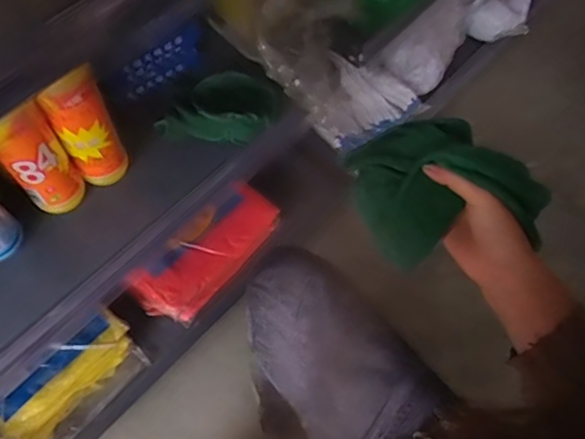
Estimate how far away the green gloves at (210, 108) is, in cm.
64.3
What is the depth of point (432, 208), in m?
0.42
